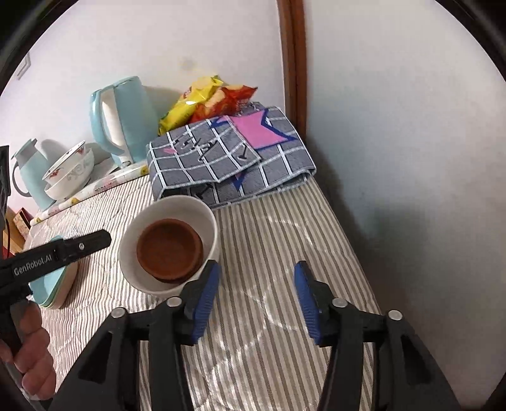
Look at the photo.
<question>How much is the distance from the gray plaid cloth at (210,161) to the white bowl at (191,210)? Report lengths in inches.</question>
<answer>4.4</answer>
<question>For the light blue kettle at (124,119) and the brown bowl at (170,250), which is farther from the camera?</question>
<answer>light blue kettle</answer>
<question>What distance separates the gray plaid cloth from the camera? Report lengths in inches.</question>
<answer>11.7</answer>
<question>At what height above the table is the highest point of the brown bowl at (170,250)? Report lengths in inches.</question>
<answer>2.2</answer>
